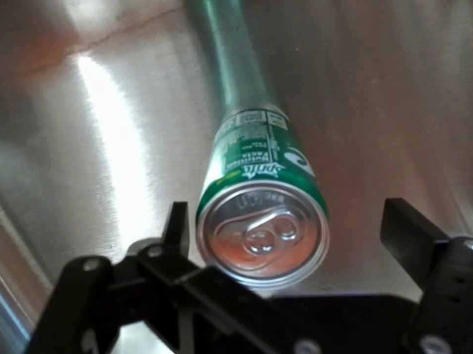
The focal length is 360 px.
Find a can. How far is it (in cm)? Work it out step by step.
Position in the image: (263, 237)
Opposite edges: (200, 198), (322, 198)
Span in the image = 322 − 200 = 122 px
True span ≈ 4.7 cm
Distance from the camera = focal length × true span / span in the image = 360 × 4.7 / 122 = 13.9 cm
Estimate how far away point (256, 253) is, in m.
0.144
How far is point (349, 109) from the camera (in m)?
0.214
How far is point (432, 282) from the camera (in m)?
0.092
